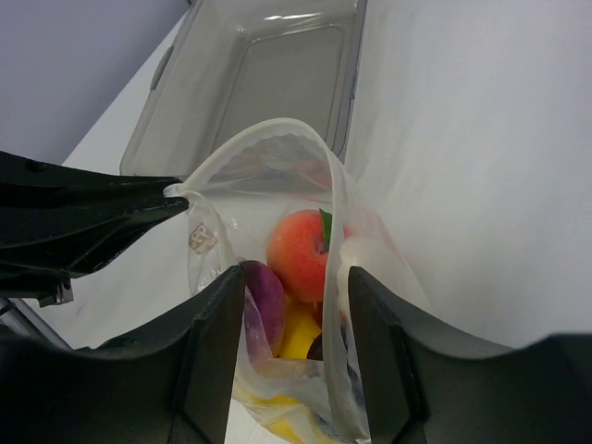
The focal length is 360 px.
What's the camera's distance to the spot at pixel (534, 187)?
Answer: 0.373 meters
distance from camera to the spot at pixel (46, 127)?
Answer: 0.679 meters
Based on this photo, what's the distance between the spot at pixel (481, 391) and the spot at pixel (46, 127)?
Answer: 0.835 meters
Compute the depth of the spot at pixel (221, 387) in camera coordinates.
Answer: 0.102 meters
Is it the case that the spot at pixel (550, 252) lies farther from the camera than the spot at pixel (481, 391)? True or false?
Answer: true
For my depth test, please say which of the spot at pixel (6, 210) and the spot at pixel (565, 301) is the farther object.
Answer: the spot at pixel (565, 301)
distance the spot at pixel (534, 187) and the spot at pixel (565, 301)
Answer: 0.120 meters
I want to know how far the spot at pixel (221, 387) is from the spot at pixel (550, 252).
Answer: 0.355 meters
